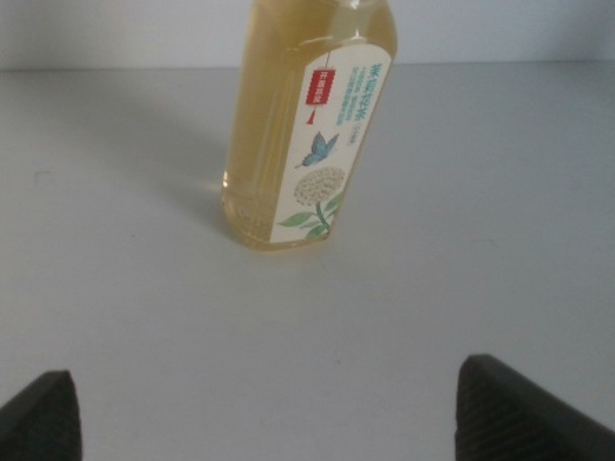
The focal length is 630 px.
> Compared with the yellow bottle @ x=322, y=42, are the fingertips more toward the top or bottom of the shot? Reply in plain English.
The fingertips are closer to the bottom edge than the yellow bottle @ x=322, y=42.
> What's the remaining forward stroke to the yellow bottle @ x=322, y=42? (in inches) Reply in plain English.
Moving straight along its axis, the tool tip reaches the level of the yellow bottle @ x=322, y=42 after 6.9 in.
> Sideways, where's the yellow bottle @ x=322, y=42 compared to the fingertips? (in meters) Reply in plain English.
In the left-right direction, the yellow bottle @ x=322, y=42 is displaced from the claw by 0.025 m right.
